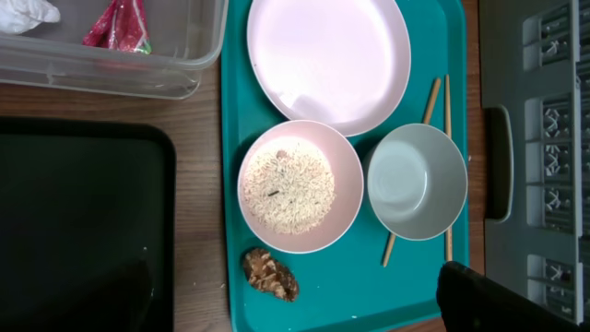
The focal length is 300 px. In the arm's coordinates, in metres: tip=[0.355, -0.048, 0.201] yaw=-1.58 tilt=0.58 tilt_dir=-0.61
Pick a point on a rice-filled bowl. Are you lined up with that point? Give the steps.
Rice-filled bowl: pixel (300, 176)
Spot straight below the gripper: (220, 203)
Gap right in the picture ≈ 0.075 m
Gap up in the picture ≈ 0.027 m
Picture right, in the arm's axes = (cos(yaw), sin(yaw)) = (cos(-1.58), sin(-1.58)) = (-0.009, -1.000)
Picture up, in the arm's axes = (-sin(yaw), cos(yaw)) = (1.000, -0.009)
Move = gap right * picture right + gap up * picture up = 0.075 * (-0.009, -1.000) + 0.027 * (1.000, -0.009) = (0.026, -0.075) m
Goal = tip + move = (0.355, -0.048) + (0.026, -0.075) = (0.381, -0.123) m
Length of the move = sqrt(0.026^2 + (-0.075)^2) = 0.079 m
Lined up (within 0.02 m)? 0.079 >= 0.02, so no
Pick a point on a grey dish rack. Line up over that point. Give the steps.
Grey dish rack: pixel (533, 30)
Spot straight below the gripper: (220, 203)
Gap right in the picture ≈ 0.349 m
Gap up in the picture ≈ 0.201 m
Picture right, in the arm's axes = (cos(yaw), sin(yaw)) = (cos(-1.58), sin(-1.58)) = (-0.009, -1.000)
Picture up, in the arm's axes = (-sin(yaw), cos(yaw)) = (1.000, -0.009)
Move = gap right * picture right + gap up * picture up = 0.349 * (-0.009, -1.000) + 0.201 * (1.000, -0.009) = (0.198, -0.351) m
Goal = tip + move = (0.355, -0.048) + (0.198, -0.351) = (0.553, -0.399) m
Length of the move = sqrt(0.198^2 + (-0.351)^2) = 0.403 m
Lined up to begin with (within 0.02 m)? 0.403 >= 0.02, so no
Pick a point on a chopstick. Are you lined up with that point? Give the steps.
Chopstick: pixel (437, 81)
Spot straight below the gripper: (220, 203)
Gap right in the picture ≈ 0.263 m
Gap up in the picture ≈ 0.146 m
Picture right, in the arm's axes = (cos(yaw), sin(yaw)) = (cos(-1.58), sin(-1.58)) = (-0.009, -1.000)
Picture up, in the arm's axes = (-sin(yaw), cos(yaw)) = (1.000, -0.009)
Move = gap right * picture right + gap up * picture up = 0.263 * (-0.009, -1.000) + 0.146 * (1.000, -0.009) = (0.144, -0.264) m
Goal = tip + move = (0.355, -0.048) + (0.144, -0.264) = (0.499, -0.312) m
Length of the move = sqrt(0.144^2 + (-0.264)^2) = 0.301 m
Lined up (within 0.02 m)? 0.301 >= 0.02, so no
